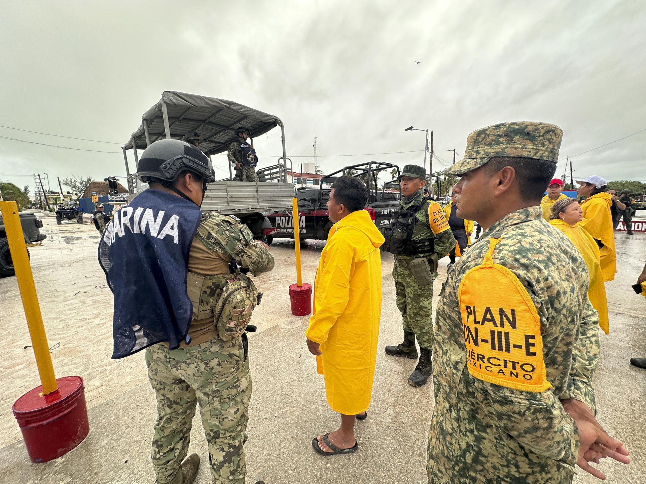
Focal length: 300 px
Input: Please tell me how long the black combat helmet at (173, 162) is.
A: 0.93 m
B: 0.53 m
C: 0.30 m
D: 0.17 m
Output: C: 0.30 m
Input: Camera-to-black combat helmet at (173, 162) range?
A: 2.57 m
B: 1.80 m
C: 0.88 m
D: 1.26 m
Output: D: 1.26 m
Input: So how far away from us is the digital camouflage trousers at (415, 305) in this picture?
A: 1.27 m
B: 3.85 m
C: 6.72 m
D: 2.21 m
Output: D: 2.21 m
